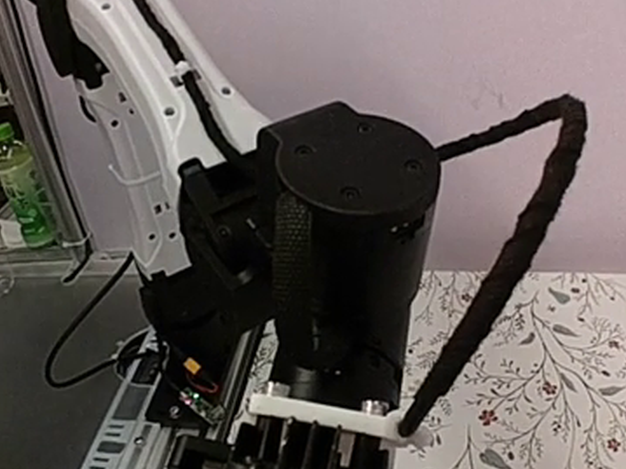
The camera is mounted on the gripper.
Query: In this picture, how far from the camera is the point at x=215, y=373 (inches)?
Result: 23.4 in.
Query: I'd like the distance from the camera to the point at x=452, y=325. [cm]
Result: 64.5 cm.
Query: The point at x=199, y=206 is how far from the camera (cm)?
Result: 27.6 cm.
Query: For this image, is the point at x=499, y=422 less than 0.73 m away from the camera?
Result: Yes.
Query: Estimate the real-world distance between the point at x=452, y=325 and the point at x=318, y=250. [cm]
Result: 48.7 cm.
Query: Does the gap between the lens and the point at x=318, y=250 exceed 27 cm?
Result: No.
